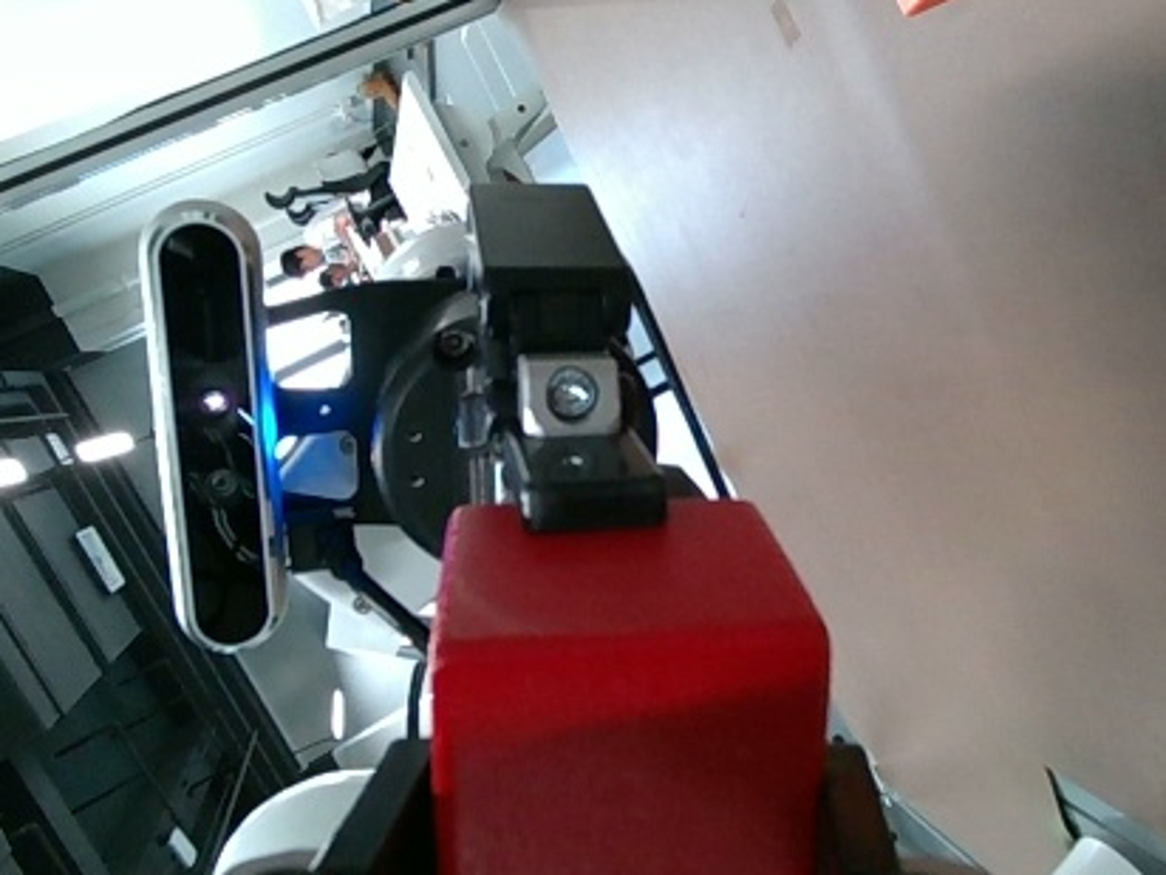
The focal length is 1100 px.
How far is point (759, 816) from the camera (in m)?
0.14
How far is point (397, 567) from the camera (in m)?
0.33
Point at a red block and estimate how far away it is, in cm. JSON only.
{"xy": [629, 681], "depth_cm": 13.6}
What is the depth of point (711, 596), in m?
0.15
